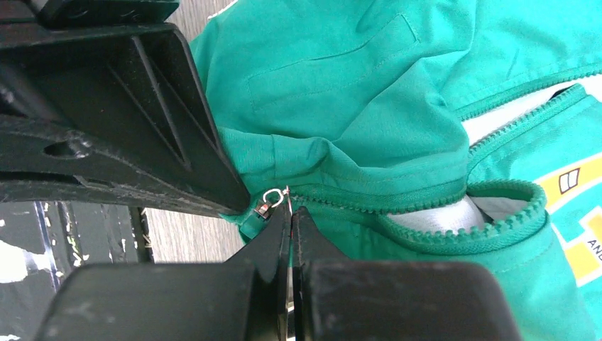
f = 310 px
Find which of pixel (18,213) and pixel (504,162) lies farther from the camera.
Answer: The more distant is pixel (18,213).
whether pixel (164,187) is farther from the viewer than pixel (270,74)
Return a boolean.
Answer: false
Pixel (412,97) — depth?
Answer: I'd estimate 6.7 inches.
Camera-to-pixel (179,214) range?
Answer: Roughly 8.9 inches.
